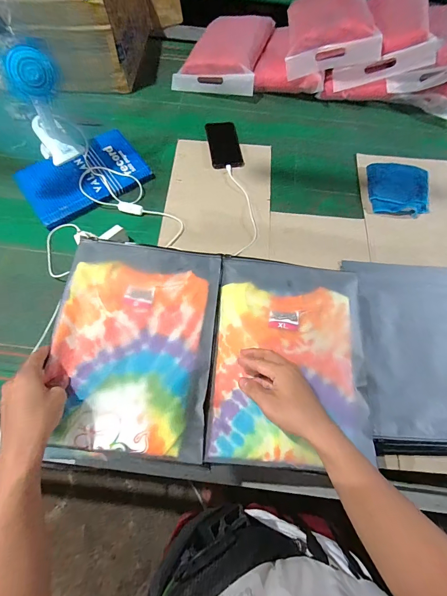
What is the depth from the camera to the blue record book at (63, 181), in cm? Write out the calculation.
Edges: (29, 204), (135, 150)
True size across the view ≈ 29.5 cm
Size in pixels = sqrt((135 - 29)^2 + (204 - 150)^2) = 119 px
Focal length ≈ 310 px
Distance = focal length * true size / size in pixels = 310 * 29.5 / 119 = 76.8 cm
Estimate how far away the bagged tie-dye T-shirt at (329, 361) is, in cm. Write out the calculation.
Edges: (291, 264), (291, 466)
True size across the view ≈ 32.8 cm
Size in pixels = 466 - 264 = 202 px
Distance = focal length * true size / size in pixels = 310 * 32.8 / 202 = 50.3 cm
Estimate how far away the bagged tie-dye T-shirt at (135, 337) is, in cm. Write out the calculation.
Edges: (141, 245), (119, 452)
True size across the view ≈ 33.2 cm
Size in pixels = sqrt((141 - 119)^2 + (452 - 245)^2) = 208 px
Distance = focal length * true size / size in pixels = 310 * 33.2 / 208 = 49.5 cm
